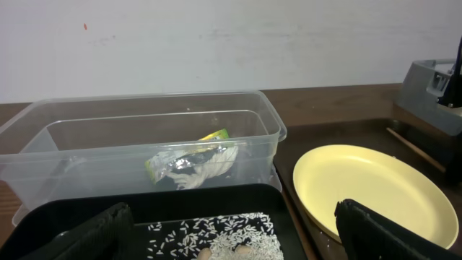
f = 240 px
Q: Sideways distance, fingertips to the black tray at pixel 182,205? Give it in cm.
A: To line the gripper up with the black tray at pixel 182,205, it needs to move 5.7 cm to the left.
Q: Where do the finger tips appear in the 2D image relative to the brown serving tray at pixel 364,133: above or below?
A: The finger tips appear below the brown serving tray at pixel 364,133 in the 2D image.
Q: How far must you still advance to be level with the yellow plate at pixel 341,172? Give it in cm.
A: Only counting the approach direction, the yellow plate at pixel 341,172 is forward of the fingertip plane by 21.4 cm.
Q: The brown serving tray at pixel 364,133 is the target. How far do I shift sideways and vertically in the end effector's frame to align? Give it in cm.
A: In the gripper frame, pointing the fingers straight at the brown serving tray at pixel 364,133 calls for a shift of 24.8 cm to the right and 12.5 cm down.
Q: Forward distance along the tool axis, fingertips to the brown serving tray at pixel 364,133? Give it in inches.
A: Moving straight along its axis, the tool tip reaches the level of the brown serving tray at pixel 364,133 after 12.7 in.
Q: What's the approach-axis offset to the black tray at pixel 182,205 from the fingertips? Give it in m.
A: Looking down the gripper's axis, the fingertips are behind the black tray at pixel 182,205 by 0.130 m.
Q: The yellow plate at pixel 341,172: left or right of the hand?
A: To grasp the yellow plate at pixel 341,172, the jaws have to slide right.
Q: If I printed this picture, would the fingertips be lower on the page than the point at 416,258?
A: No.
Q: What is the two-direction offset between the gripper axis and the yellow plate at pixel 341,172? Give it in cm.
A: The in-plane displacement from the gripper axis to the yellow plate at pixel 341,172 amounts to 16.1 cm to the right and 13.6 cm down.
